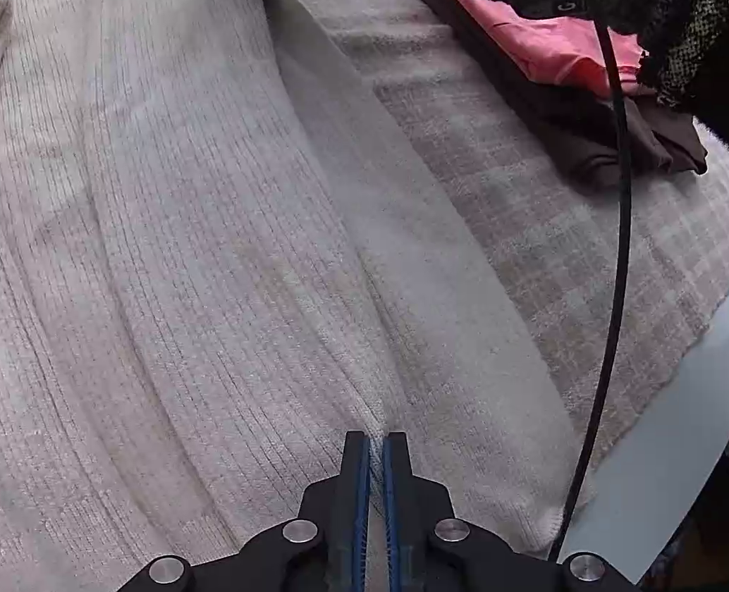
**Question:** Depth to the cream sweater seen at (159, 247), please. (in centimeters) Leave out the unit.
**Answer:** 14

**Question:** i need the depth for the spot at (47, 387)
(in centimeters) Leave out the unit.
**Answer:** 12

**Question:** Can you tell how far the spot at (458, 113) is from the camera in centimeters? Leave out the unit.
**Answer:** 24

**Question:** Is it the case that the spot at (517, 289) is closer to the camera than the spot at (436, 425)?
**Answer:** no

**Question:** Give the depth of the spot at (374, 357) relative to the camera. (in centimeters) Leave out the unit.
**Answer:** 14

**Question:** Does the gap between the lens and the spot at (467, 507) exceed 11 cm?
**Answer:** yes

